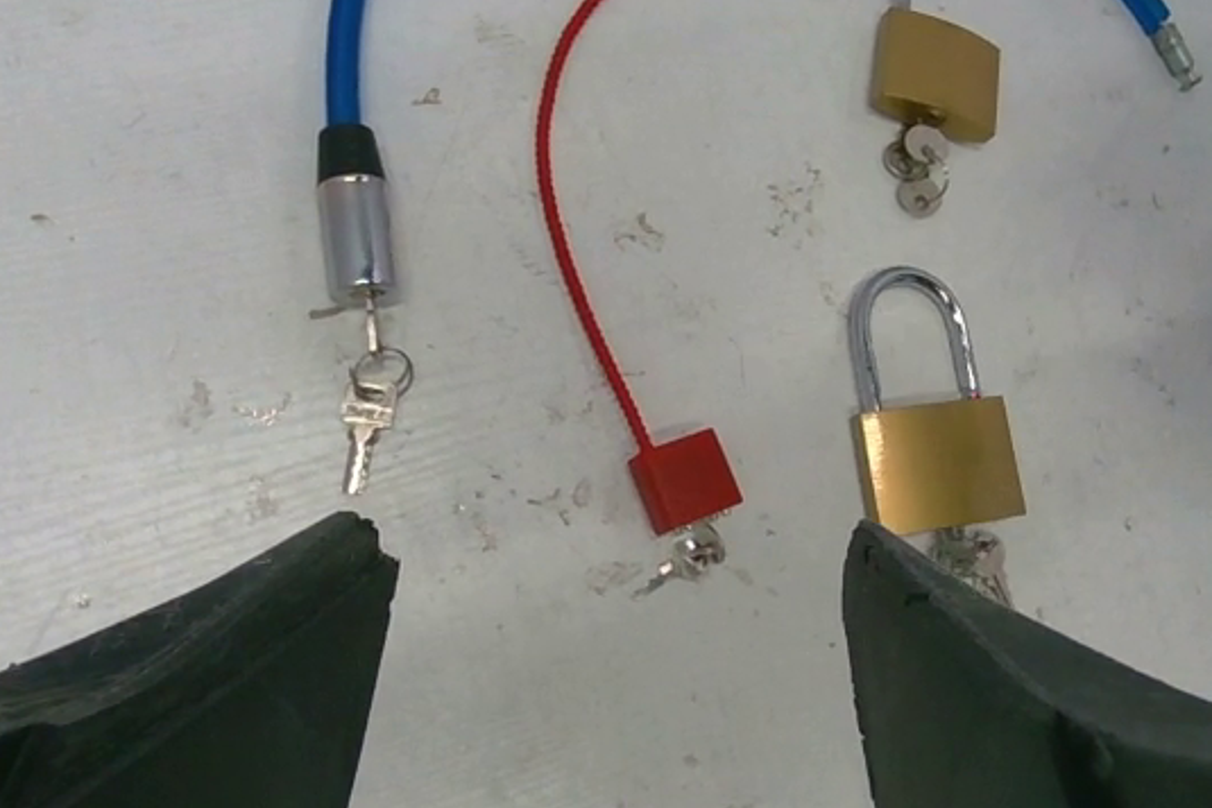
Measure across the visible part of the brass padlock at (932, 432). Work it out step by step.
True size ≈ 11.2 cm
Endpoints: (905, 267), (949, 528)
Size in pixels = √((949 − 905)² + (528 − 267)²) = 265 px
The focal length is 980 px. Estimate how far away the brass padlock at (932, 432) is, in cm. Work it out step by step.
Depth = focal length × true size / size in pixels = 980 × 11.2 / 265 = 41.4 cm
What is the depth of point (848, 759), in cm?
37.9
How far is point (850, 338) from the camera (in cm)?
40.7
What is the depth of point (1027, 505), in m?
0.42
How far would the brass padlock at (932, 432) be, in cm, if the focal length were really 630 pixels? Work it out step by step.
Depth = focal length × true size / size in pixels = 630 × 11.2 / 265 = 26.6 cm
